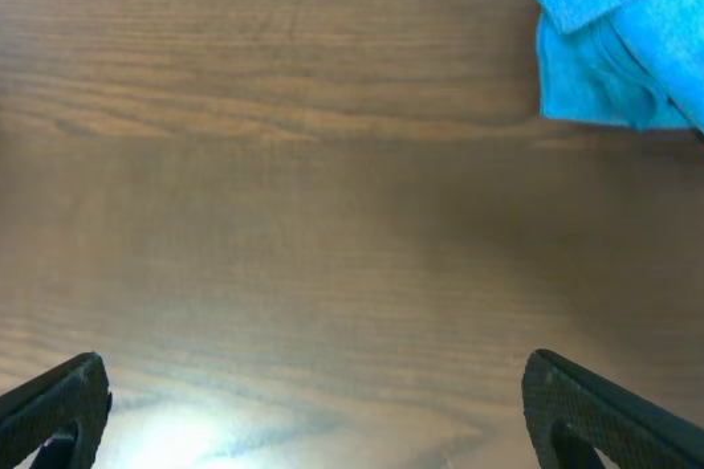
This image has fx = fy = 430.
[request] Need the left-right offset of the blue cloth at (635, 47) wrt the fingertips. Round it.
[reply] Looks like 19 centimetres right.
[request] Distance of the blue cloth from the lens? Round it.
[reply] It's 25 centimetres away.
